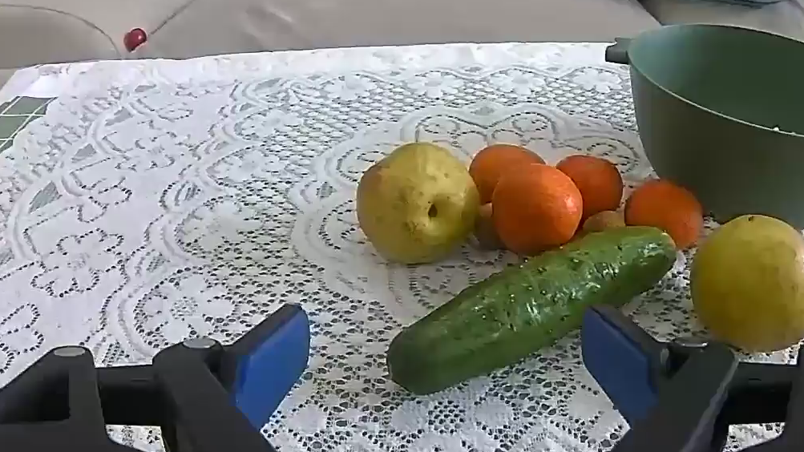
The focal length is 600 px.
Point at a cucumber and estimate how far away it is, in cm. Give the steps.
Pixel: (519, 311)
Edges: (511, 268), (549, 344)
Size in the image = √((549 − 511)² + (344 − 268)²) = 85 px
True size ≈ 3.8 cm
Depth = focal length × true size ÷ size in the image = 600 × 3.8 ÷ 85 = 26.8 cm
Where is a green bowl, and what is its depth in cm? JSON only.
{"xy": [799, 105], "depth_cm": 41.2}
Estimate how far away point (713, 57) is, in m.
0.43
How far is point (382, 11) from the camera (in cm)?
73.7
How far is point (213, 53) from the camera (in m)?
0.68
